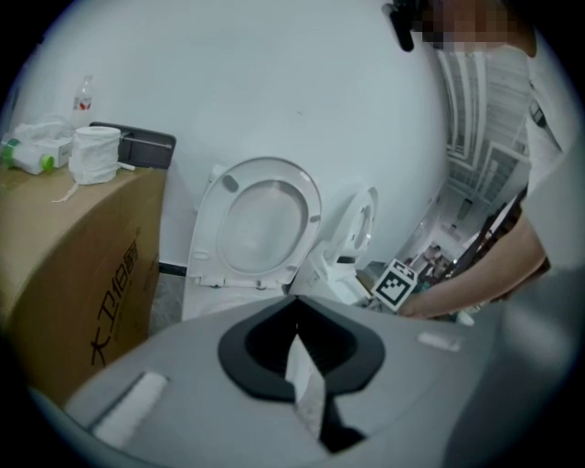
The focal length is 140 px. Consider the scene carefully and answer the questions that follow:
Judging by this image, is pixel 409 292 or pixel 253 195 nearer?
pixel 409 292

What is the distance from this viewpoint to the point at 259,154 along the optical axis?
533mm

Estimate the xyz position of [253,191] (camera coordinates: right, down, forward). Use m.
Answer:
(-0.098, -0.096, 0.324)

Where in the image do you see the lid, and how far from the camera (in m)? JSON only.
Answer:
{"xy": [265, 219], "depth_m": 0.378}

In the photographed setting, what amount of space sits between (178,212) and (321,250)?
0.828 metres

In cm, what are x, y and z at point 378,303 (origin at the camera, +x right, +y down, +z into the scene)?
(18.0, 15.3, 24.3)

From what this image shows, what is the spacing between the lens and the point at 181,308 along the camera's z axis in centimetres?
56.2

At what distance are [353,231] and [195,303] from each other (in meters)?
0.801

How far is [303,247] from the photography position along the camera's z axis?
47.4 cm

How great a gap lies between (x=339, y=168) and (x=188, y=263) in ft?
2.724

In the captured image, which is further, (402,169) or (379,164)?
(402,169)

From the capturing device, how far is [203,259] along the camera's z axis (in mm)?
326

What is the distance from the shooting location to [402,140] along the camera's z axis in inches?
32.39

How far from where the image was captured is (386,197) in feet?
3.683

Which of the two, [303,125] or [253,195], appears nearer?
[253,195]

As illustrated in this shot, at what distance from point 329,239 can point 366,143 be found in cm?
72.2

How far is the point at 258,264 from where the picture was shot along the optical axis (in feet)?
1.445

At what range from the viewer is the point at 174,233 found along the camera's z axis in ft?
1.811
